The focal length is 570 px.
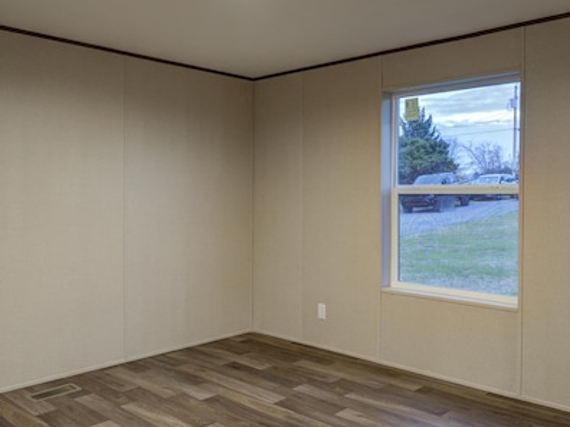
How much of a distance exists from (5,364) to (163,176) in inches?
71.7

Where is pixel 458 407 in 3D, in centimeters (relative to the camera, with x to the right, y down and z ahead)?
(107, 121, 356)

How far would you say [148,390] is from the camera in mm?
3747

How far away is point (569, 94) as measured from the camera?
3513mm

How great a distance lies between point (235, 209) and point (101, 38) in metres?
1.95

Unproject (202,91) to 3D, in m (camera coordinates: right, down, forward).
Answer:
(-0.72, -1.06, 4.88)

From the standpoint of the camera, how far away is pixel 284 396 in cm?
371

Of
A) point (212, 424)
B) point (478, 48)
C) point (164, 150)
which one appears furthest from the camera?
point (164, 150)

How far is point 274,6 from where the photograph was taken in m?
3.31

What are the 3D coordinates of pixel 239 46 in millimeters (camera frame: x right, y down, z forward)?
(-336, -1226, 4162)

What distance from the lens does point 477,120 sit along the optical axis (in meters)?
4.04

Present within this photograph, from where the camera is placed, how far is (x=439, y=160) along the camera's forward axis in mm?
4248

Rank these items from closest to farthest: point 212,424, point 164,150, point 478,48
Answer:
1. point 212,424
2. point 478,48
3. point 164,150

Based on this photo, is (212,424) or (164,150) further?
(164,150)

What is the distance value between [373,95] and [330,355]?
2.11 m

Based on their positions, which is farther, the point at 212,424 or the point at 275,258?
the point at 275,258

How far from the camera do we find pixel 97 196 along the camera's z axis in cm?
411

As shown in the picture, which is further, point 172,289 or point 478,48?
point 172,289

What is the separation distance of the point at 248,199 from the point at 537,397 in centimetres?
287

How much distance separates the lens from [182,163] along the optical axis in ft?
15.5

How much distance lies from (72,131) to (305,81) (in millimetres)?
2008

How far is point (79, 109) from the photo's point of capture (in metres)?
4.00

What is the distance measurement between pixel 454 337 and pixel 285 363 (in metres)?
1.28
